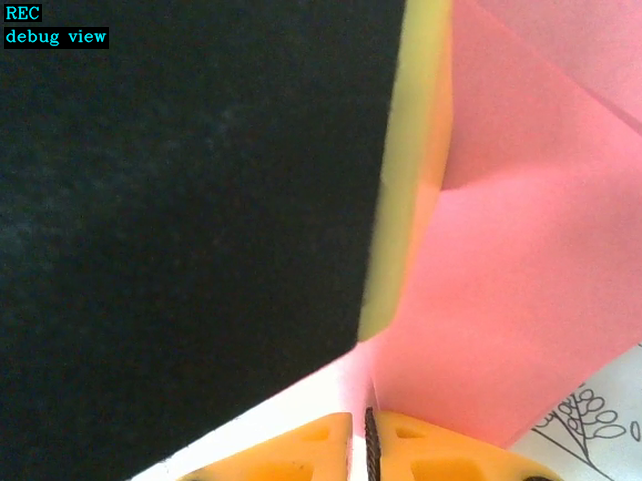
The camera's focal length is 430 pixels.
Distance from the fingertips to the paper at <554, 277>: 2.0 inches.
